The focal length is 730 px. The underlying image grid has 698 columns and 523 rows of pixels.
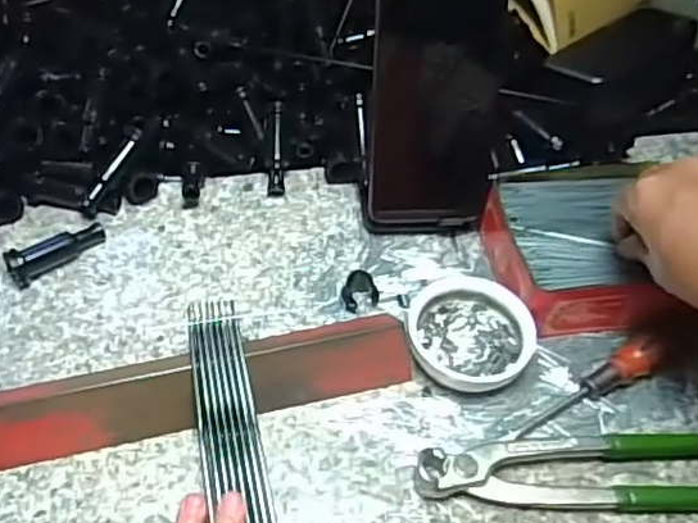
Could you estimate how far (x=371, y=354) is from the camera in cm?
42.9

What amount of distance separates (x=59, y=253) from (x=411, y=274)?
237mm

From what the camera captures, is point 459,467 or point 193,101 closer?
point 459,467

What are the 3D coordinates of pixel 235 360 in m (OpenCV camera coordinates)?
(-0.066, 0.056, 0.411)

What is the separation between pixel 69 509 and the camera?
37.9cm

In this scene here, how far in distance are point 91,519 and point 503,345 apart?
256 mm

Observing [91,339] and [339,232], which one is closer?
[91,339]

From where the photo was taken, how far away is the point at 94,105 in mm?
512

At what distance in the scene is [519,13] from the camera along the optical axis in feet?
1.86

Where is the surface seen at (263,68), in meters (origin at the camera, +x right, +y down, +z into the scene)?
(-0.069, -0.152, 0.569)

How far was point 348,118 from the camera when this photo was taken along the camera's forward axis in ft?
1.75

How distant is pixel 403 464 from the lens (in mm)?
409

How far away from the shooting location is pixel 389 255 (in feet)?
1.66

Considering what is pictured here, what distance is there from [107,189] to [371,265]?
0.19 meters

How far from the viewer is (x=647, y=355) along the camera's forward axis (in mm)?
441

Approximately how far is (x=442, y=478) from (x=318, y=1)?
0.35 metres

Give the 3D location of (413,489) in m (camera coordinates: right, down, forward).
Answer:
(0.033, 0.123, 0.401)

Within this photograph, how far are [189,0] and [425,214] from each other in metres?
0.25

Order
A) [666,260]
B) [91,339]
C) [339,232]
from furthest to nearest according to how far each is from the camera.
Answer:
[339,232]
[91,339]
[666,260]

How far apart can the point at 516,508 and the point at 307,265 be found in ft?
0.66

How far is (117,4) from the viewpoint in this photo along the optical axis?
1.875 ft

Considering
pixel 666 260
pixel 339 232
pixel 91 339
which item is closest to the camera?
pixel 666 260

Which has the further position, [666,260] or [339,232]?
[339,232]
